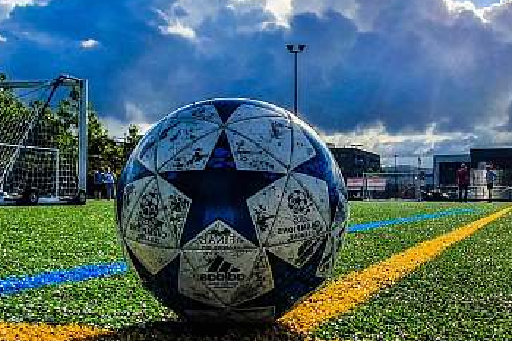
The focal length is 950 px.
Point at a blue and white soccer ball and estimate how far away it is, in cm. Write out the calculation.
Pixel: (231, 212)
Endpoints: (173, 110), (287, 309)
Size in the image = sqrt((287 - 173)^2 + (309 - 110)^2) = 229 px
True size ≈ 22.0 cm
Distance from the camera = focal length * true size / size in the image = 950 * 22.0 / 229 = 91.3 cm
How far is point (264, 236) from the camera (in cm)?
89.9
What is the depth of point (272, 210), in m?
0.91
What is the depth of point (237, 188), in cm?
89.9
